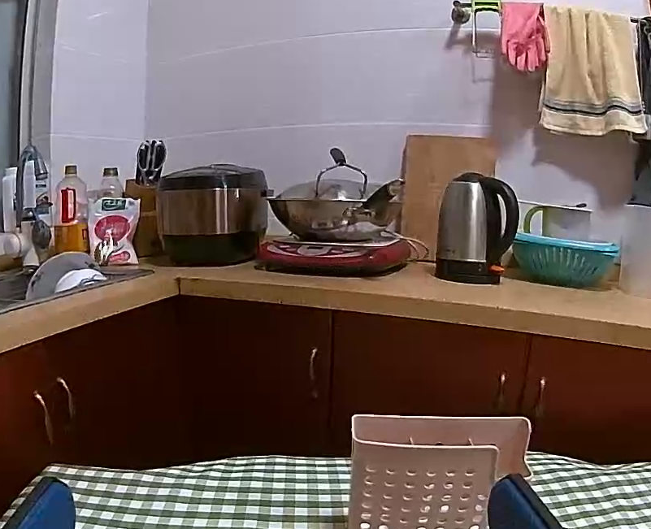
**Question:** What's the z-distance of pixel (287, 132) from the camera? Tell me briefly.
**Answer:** 1552 mm.

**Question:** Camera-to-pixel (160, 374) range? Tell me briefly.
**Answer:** Around 1015 mm.

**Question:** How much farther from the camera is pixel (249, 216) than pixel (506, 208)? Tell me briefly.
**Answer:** Close to 248 mm.

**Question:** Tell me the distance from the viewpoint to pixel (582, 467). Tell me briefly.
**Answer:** The depth is 636 mm.

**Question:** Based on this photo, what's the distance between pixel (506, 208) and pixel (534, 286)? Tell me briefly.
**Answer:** Best guess: 194 mm.

